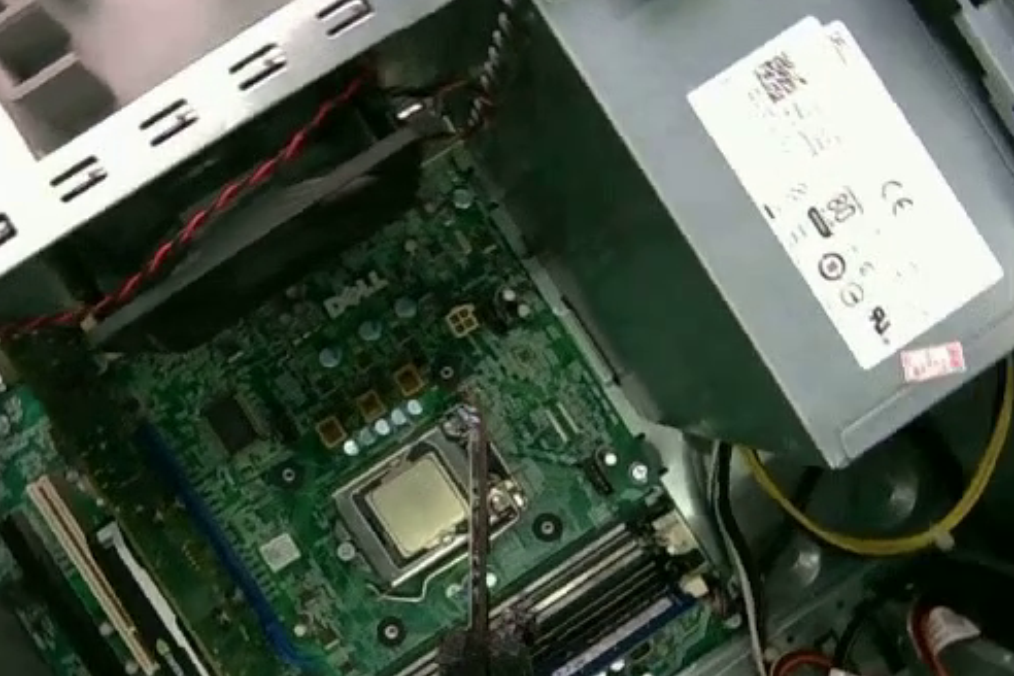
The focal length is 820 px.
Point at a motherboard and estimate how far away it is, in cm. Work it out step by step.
Position in the image: (217, 528)
Opposite edges: (40, 648), (608, 399)
Size in pixels = √((608 − 40)² + (648 − 399)²) = 620 px
Actual size ≈ 24.6 cm
Distance = focal length × actual size ÷ size in pixels = 820 × 24.6 ÷ 620 = 32.5 cm
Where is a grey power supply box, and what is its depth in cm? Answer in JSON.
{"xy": [780, 205], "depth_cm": 19.2}
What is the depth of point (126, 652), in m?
0.316
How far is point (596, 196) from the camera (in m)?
0.232
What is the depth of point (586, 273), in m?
0.288
